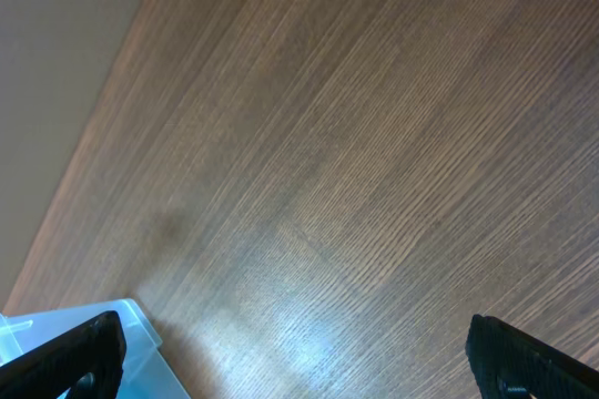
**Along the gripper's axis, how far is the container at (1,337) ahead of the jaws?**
approximately 13.7 cm

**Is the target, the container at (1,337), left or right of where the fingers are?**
left

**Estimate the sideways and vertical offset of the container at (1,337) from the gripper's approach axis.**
left: 24.1 cm and down: 14.7 cm

